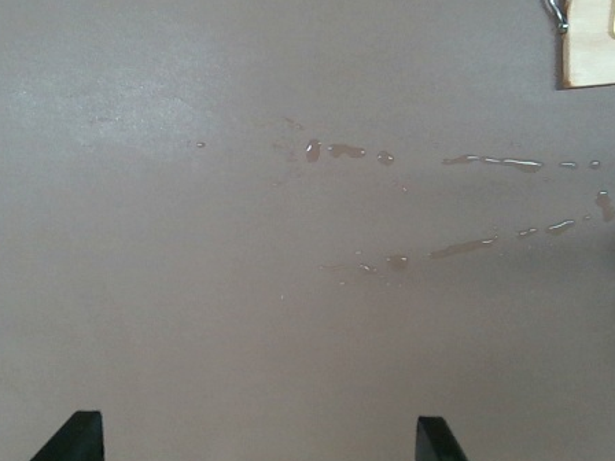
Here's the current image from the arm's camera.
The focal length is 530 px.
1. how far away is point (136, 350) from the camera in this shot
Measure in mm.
642 millimeters.
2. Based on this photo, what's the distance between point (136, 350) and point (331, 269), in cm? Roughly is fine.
26 centimeters.
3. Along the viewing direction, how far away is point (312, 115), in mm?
599 millimeters.
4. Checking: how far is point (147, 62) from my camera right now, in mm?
584 millimeters.
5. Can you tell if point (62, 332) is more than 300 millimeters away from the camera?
Yes.
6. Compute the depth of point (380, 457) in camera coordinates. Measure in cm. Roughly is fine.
67 centimeters.
